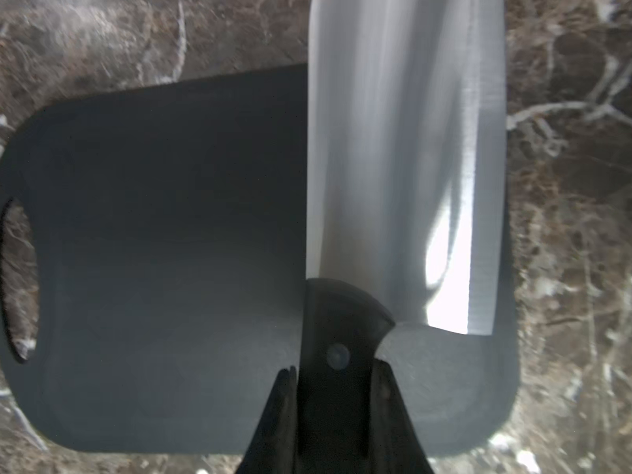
point (454, 360) further than 300 millimeters from cam
True or false?
false

Distance from point (257, 66) to the matte black cutting board at (153, 266)? (Unit: millimetres)
It may not be in the frame, in which case answer "none".
132

